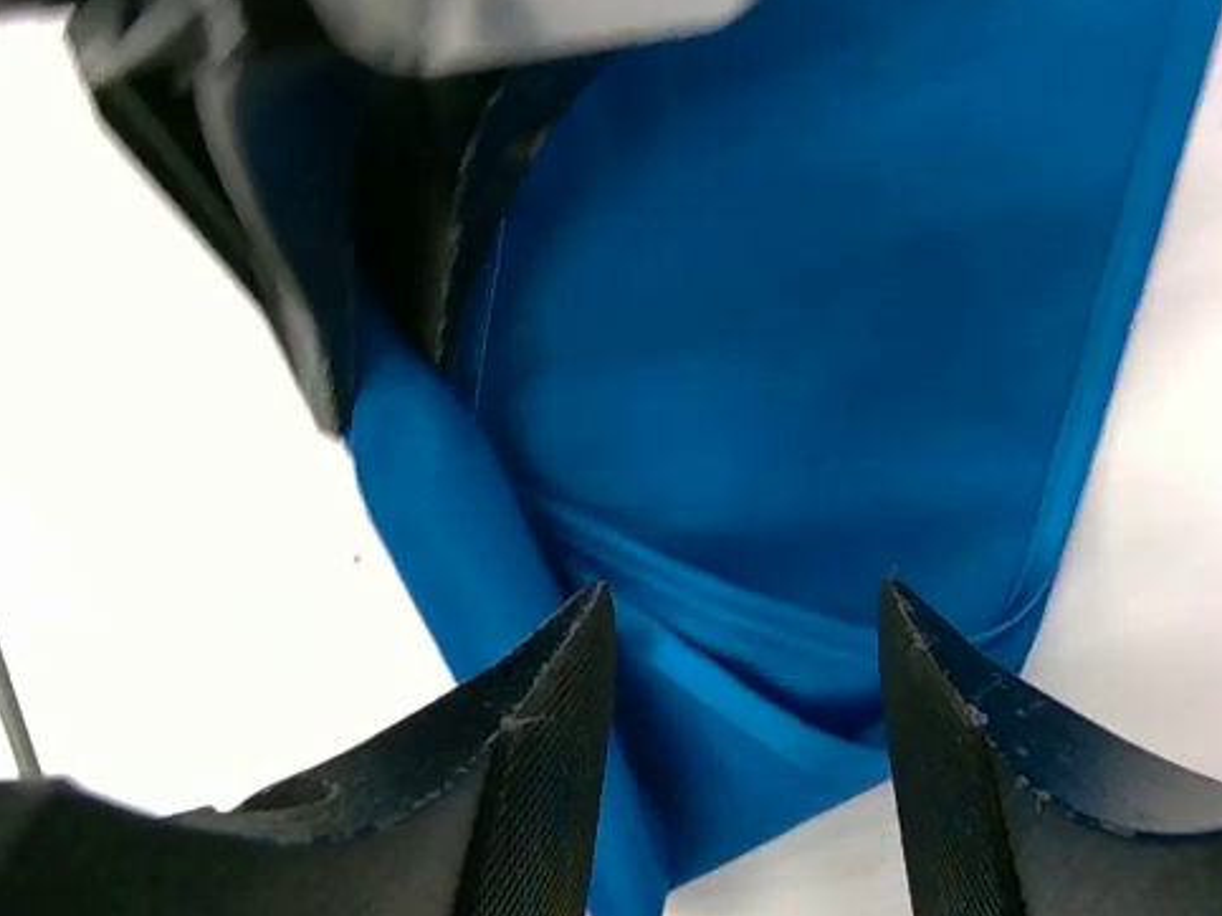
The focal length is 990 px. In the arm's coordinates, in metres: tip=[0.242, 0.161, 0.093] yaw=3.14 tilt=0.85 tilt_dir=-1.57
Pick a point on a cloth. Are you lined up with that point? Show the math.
Cloth: pixel (805, 299)
Going straight down, the gripper lands at: (748, 556)
Offset right in the image ≈ 0.014 m
Offset up in the image ≈ 0.060 m
Image right, in the arm's axes = (cos(yaw), sin(yaw)) = (cos(3.14), sin(3.14)) = (-1.000, 0.002)
Image up, in the arm's axes = (-sin(yaw), cos(yaw)) = (-0.002, -1.000)
Move = offset right × image right + offset up × image up = 0.014 × (-1.000, 0.002) + 0.060 × (-0.002, -1.000) = (-0.014, -0.060) m
Target = tip + move = (0.242, 0.161) + (-0.014, -0.060) = (0.228, 0.101) m
Length of the move = √((-0.014)² + (-0.060)²) = 0.062 m
Lined up (within 0.02 m)? 0.062 ≥ 0.02, so no
